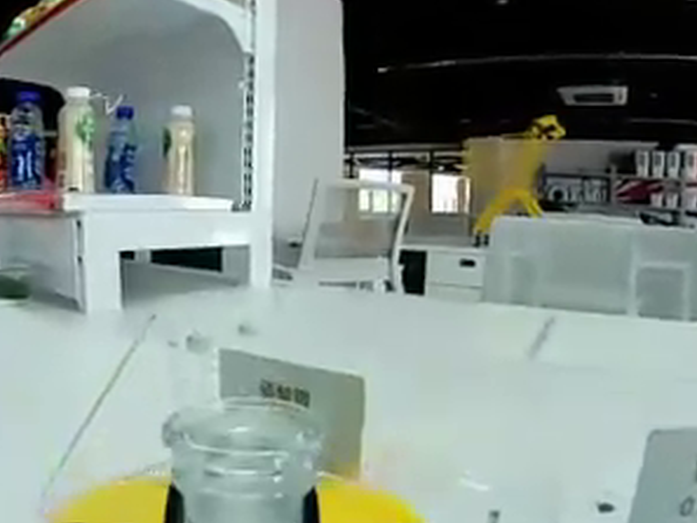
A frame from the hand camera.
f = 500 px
Comparing the surface at (334,137) with the surface at (167,137), the nearer to the camera is the surface at (167,137).
Weighing the surface at (505,320) against the surface at (146,383) for camera distance, the nearer is the surface at (146,383).
The surface at (287,212) lies at roughly 299.4 centimetres from the camera.
Straight-line distance, the surface at (505,320) to the surface at (334,137): 288.2 centimetres.
Relative to the camera, the surface at (376,510) sits at a depth of 9.7 centimetres.
